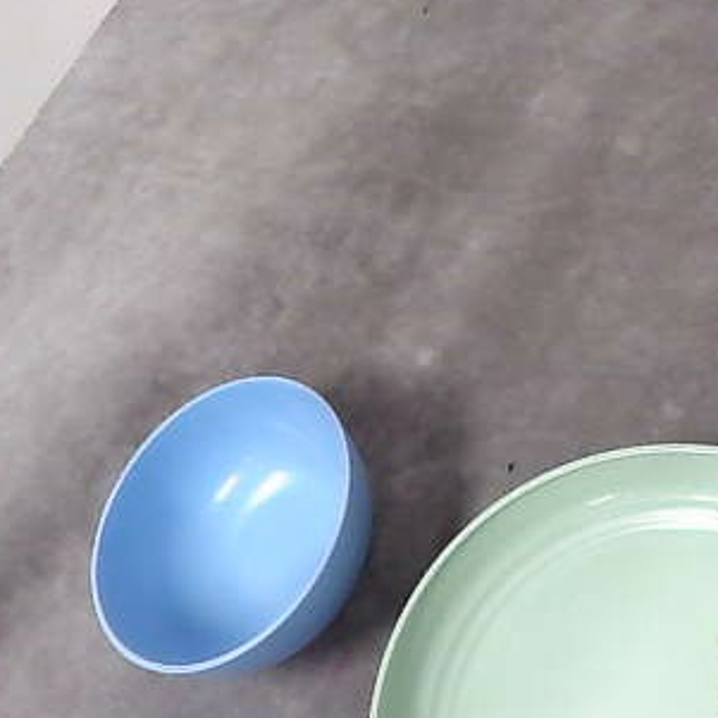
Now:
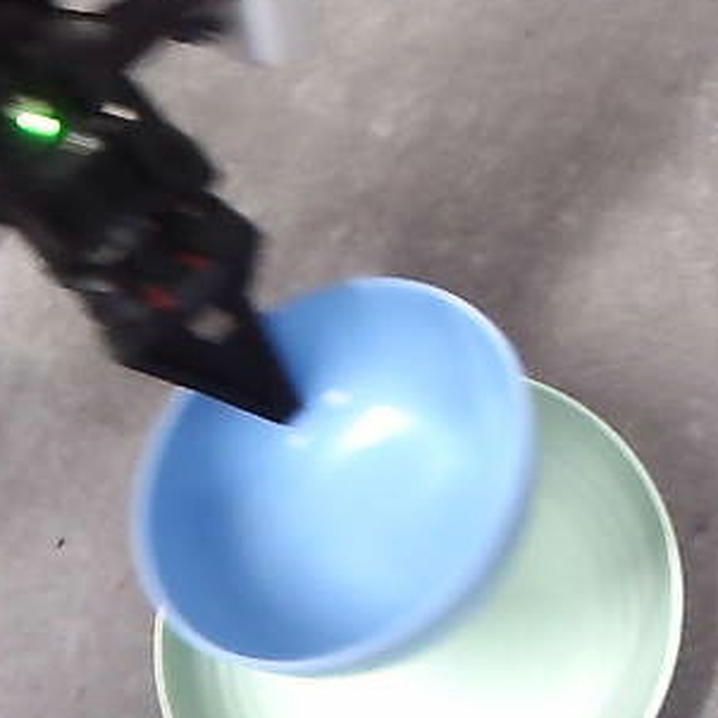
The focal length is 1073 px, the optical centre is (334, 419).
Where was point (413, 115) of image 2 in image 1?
[665, 128]
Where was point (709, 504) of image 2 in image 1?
out of view
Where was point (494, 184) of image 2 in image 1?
out of view
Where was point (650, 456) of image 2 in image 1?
out of view
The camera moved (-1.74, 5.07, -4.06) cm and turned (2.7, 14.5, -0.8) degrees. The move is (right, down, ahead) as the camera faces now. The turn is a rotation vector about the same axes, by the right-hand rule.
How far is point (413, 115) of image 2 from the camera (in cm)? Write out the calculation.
Match in image 1: (665, 128)
Lens distortion: small
With the camera's turn undone = (665, 128) rotated by (-2.7, -14.5, 0.8) degrees = (385, 196)
Disparity in y = 196 - 115 = 81 px
Pixels from centre = 196 - 419 = -223 px
Depth = (focal length * move down - pixels from centre * move ahead) / disparity = (1073 * 5.07 - (-223) * (-4.06)) / 81 = (5440.11 - 905.38) / 81 = 4534.73 / 81 = 56.0 cm
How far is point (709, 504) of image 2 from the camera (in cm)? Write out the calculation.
Match in image 1: out of view, so can't triangulate
Depth: about 40.1 cm
